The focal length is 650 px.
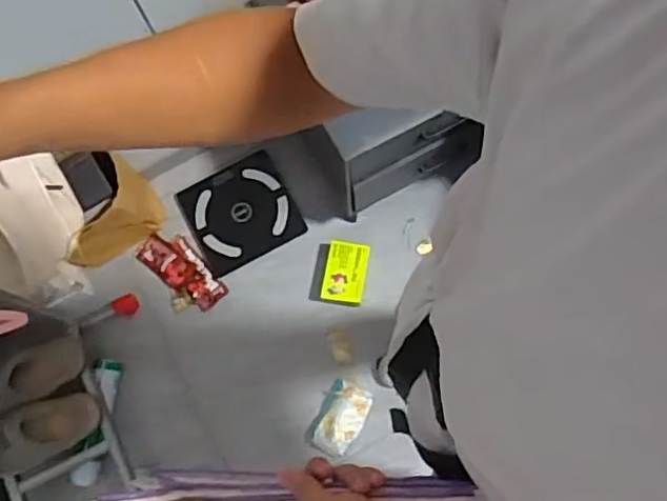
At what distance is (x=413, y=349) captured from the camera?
1.997 feet

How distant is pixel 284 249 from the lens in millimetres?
1699

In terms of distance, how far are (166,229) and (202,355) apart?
0.35m

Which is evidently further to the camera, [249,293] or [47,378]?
[249,293]

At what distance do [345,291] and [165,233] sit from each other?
1.660 ft

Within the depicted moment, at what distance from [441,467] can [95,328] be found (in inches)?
46.00

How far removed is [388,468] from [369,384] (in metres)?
0.21

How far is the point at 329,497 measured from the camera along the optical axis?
0.55 metres

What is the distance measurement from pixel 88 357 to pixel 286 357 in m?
0.47

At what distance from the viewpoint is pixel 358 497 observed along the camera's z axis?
0.54 metres

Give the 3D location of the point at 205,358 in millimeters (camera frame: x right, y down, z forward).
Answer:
(-317, 267, 1607)

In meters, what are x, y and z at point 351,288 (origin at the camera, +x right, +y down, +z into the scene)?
(0.046, 0.095, 1.606)

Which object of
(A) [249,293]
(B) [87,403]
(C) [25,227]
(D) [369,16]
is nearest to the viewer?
(D) [369,16]

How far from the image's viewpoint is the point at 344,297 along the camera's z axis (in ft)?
5.26

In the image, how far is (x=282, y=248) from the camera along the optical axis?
169.9 cm

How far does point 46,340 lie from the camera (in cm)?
148.1

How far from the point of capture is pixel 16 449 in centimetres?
143.6

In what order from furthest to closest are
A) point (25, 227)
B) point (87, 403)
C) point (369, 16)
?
1. point (87, 403)
2. point (25, 227)
3. point (369, 16)

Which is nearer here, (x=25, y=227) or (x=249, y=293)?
(x=25, y=227)

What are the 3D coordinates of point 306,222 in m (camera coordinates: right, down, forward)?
(-0.071, -0.074, 1.715)

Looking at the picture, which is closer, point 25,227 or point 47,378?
point 25,227

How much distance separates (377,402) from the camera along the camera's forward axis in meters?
1.54

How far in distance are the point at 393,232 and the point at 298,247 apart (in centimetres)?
25.4
